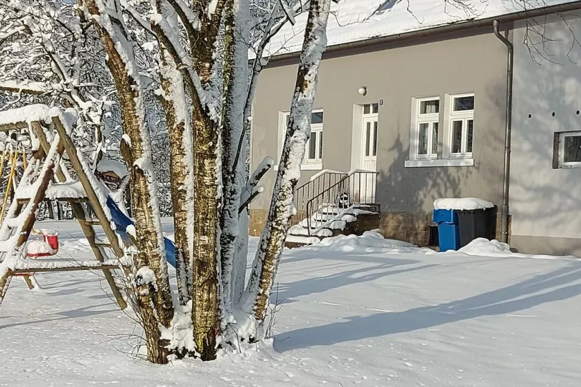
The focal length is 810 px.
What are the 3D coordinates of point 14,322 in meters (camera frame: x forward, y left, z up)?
(6.25, 2.04, -0.97)

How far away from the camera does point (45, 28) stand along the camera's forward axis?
607 inches

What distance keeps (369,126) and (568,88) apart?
199 inches

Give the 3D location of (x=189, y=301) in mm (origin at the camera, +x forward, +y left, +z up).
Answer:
(4958, 602, -653)

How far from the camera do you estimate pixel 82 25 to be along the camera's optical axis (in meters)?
15.1

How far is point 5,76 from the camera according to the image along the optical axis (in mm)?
17250

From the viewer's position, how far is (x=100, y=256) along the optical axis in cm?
662

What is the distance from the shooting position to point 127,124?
4830 millimetres

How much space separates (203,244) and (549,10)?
414 inches

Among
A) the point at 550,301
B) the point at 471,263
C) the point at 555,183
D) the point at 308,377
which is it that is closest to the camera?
the point at 308,377

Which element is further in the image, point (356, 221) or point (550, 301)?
point (356, 221)

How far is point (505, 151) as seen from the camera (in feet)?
47.4

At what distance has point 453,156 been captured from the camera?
1545 centimetres

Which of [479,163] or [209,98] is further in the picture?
[479,163]

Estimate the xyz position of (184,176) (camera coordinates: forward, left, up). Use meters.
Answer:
(4.77, 0.60, 0.09)

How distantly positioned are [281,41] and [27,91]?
24.8 feet

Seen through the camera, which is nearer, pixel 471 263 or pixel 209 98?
pixel 209 98

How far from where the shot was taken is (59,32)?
639 inches

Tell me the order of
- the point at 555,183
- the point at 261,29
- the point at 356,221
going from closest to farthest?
the point at 261,29 < the point at 555,183 < the point at 356,221

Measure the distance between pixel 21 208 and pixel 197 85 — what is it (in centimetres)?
253

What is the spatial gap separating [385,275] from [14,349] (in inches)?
223

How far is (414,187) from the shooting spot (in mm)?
16038

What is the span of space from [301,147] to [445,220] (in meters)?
9.52
